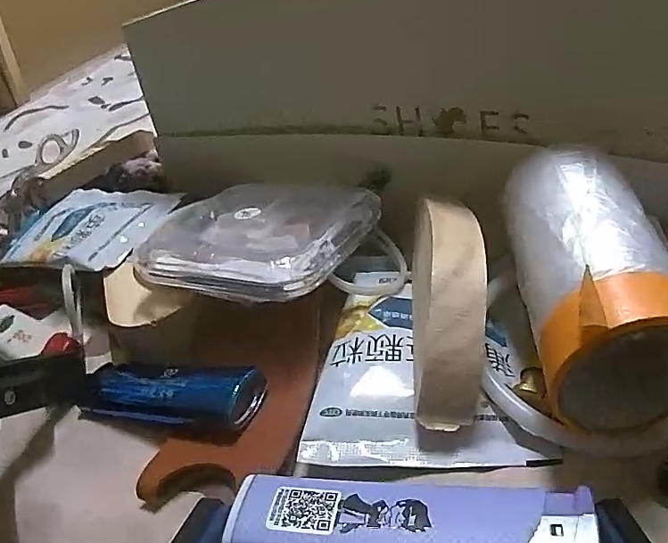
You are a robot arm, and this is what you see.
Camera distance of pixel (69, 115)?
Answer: 65.1 cm
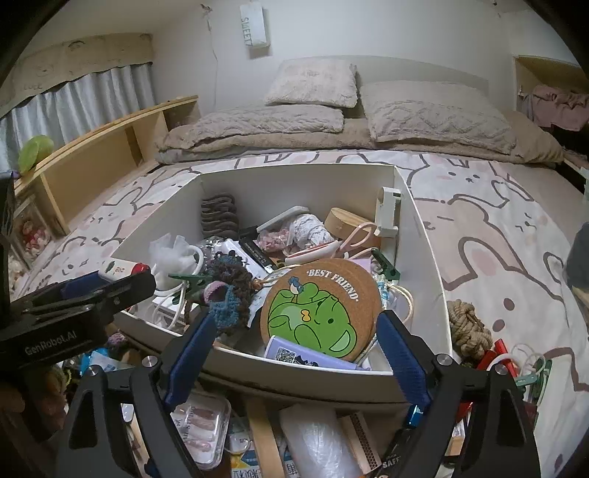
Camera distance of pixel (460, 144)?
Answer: 59.9 cm
